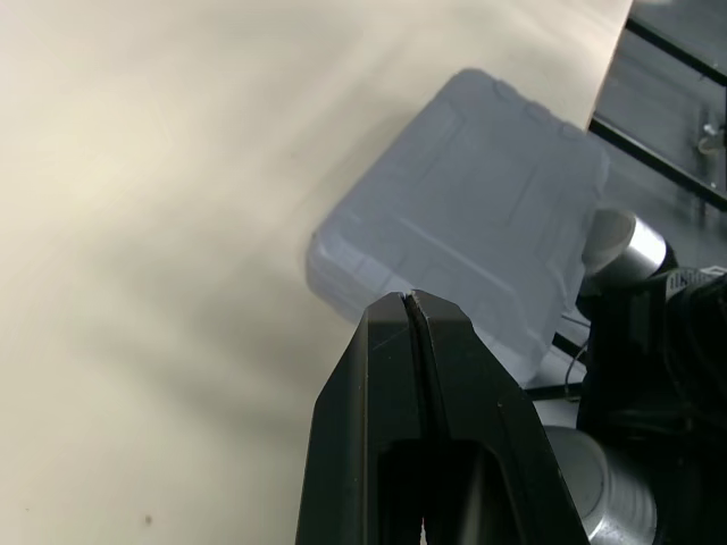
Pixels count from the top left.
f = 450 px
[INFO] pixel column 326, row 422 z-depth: 6.2 centimetres
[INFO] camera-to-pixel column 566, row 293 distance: 21.7 centimetres
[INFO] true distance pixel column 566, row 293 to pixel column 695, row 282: 15.8 centimetres
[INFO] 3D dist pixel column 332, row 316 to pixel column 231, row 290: 4.9 centimetres
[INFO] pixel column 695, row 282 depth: 30.7 centimetres
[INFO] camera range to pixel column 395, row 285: 19.4 centimetres
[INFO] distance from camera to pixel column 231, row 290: 21.1 centimetres
